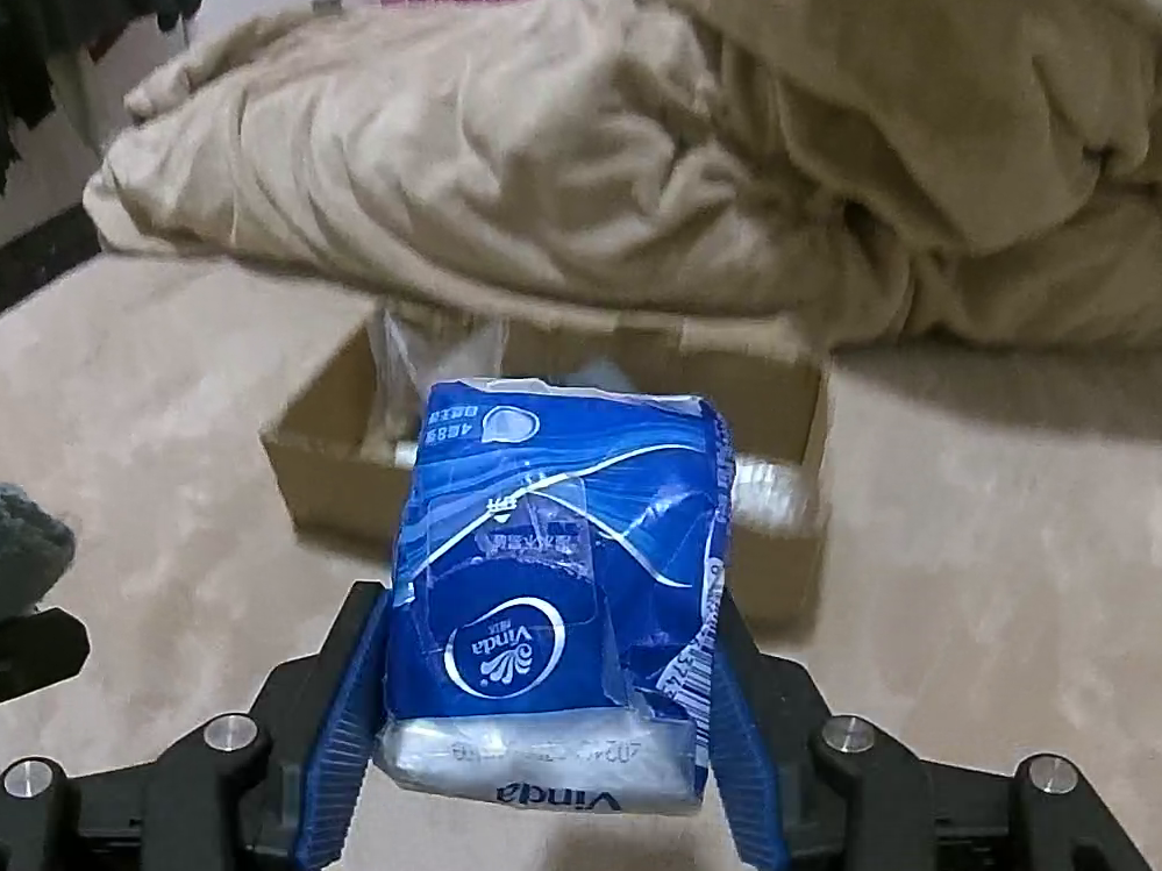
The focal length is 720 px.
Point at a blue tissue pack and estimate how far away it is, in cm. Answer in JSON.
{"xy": [563, 532], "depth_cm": 11.1}
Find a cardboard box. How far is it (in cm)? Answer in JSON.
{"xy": [350, 494], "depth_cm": 32.6}
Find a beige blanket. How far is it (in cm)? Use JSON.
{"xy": [893, 80], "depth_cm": 32.3}
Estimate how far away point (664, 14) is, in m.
0.482
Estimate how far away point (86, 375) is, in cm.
53.8
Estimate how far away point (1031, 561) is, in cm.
29.2
